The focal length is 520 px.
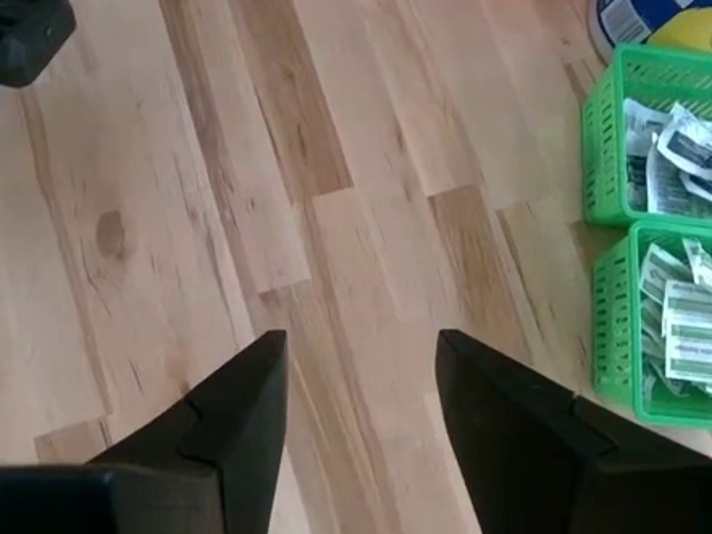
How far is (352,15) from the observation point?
361 mm

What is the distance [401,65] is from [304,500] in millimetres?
287

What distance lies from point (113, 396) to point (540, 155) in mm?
315

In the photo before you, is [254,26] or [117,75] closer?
[117,75]

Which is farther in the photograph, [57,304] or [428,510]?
[428,510]

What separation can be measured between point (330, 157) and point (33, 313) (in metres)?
0.201

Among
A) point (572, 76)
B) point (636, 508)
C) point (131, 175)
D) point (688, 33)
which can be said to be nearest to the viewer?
point (636, 508)

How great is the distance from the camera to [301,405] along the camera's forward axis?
0.308m

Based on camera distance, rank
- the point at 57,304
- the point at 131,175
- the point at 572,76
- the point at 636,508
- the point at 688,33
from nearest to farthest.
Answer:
the point at 636,508 → the point at 57,304 → the point at 131,175 → the point at 688,33 → the point at 572,76

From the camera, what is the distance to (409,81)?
36.0 cm

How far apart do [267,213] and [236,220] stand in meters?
0.019

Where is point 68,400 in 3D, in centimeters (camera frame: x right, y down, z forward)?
(-16.1, 7.5, 28.2)

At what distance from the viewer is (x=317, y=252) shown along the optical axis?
326 millimetres

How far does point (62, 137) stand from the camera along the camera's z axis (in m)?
0.305

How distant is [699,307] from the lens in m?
0.319

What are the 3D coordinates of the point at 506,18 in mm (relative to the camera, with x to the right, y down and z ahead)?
(109, -181, 385)

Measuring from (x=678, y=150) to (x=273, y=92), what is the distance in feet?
0.853

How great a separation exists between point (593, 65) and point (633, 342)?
8.45 inches

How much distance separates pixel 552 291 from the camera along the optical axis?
1.164 ft

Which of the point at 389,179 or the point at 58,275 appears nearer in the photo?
the point at 58,275

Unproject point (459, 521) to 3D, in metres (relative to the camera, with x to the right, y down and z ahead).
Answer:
(0.060, 0.151, 0.316)

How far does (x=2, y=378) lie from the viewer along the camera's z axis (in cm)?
27.7

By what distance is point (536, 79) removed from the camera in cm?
38.1
